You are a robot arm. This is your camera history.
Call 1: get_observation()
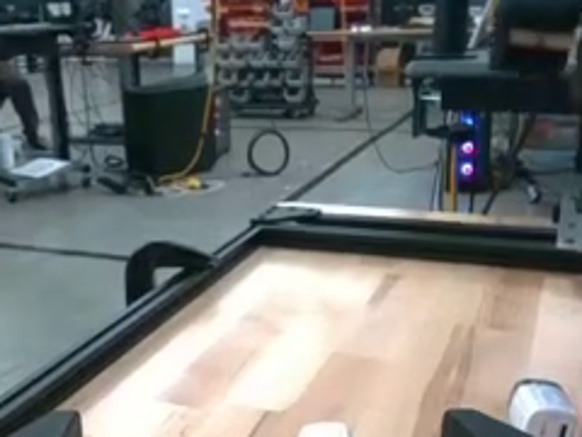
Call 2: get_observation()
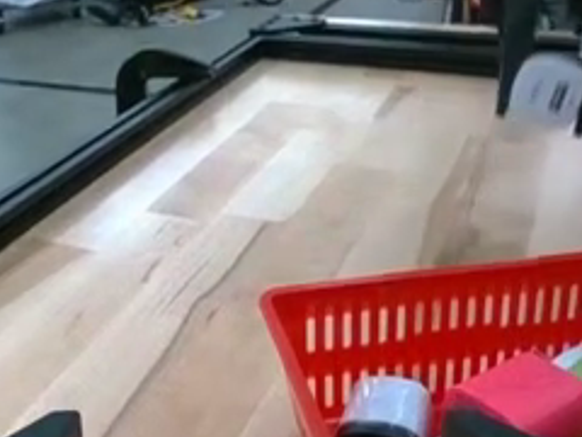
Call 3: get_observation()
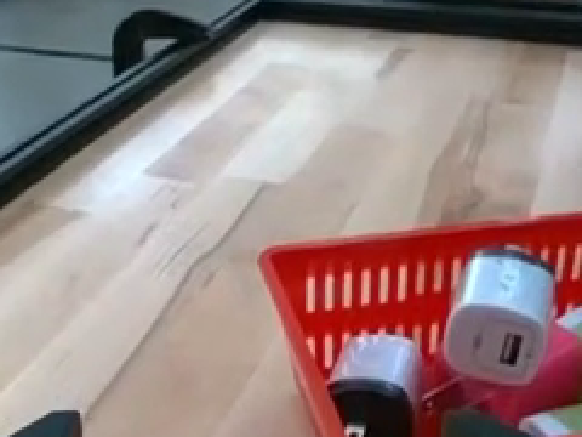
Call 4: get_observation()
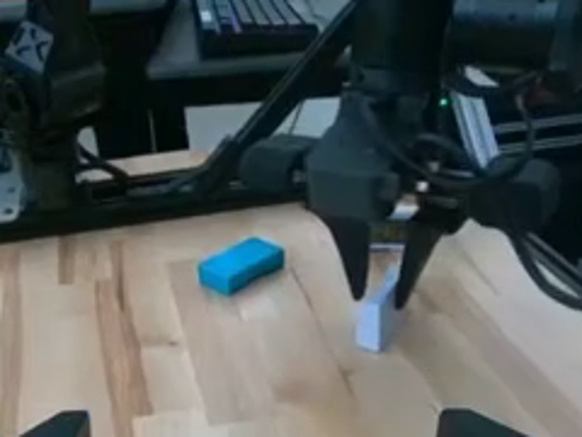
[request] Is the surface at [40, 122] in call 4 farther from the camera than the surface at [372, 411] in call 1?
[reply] yes
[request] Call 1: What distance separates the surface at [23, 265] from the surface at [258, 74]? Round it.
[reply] approximately 2.5 m
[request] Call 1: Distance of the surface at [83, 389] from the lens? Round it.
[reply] approximately 0.5 m
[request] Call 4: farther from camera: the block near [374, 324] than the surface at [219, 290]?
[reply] no
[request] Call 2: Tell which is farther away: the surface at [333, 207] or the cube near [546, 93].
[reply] the surface at [333, 207]
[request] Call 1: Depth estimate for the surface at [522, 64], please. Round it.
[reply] approximately 0.4 m
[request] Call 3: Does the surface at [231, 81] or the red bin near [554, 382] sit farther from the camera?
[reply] the surface at [231, 81]
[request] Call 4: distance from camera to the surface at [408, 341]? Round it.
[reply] approximately 0.5 m
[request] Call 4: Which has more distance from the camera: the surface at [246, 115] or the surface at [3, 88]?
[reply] the surface at [246, 115]
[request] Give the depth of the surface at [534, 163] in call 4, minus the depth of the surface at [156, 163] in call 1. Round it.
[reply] -4.1 m
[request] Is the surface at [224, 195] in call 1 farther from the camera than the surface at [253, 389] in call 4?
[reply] yes
